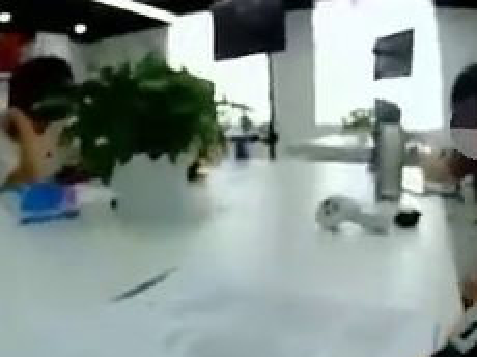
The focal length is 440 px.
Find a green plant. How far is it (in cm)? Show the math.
Location: (150, 108)
Endpoints: (67, 132), (212, 95)
Size in pixels = √((212 - 67)² + (132 - 95)²) = 150 px
Physical size ≈ 26.5 cm
Distance from the camera = focal length · physical size / size in pixels = 440 · 26.5 / 150 = 77.7 cm
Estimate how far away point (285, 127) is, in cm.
524.1
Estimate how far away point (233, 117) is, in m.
0.816
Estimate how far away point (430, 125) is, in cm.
448.8
